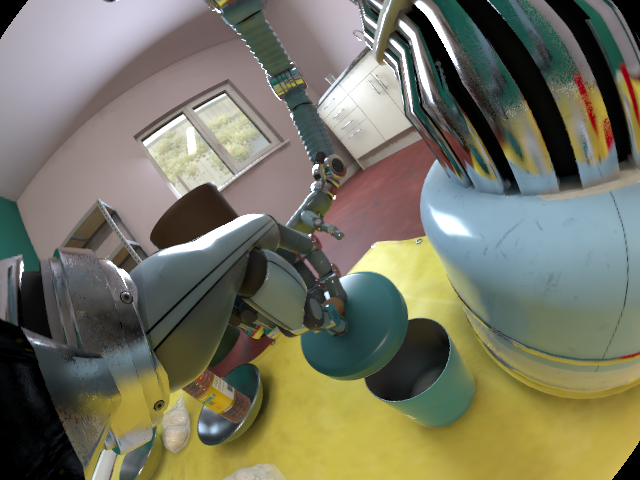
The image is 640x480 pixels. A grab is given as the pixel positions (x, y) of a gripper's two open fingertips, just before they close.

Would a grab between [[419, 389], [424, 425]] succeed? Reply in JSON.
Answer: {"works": true}

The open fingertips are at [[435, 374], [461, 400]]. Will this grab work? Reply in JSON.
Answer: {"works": true}

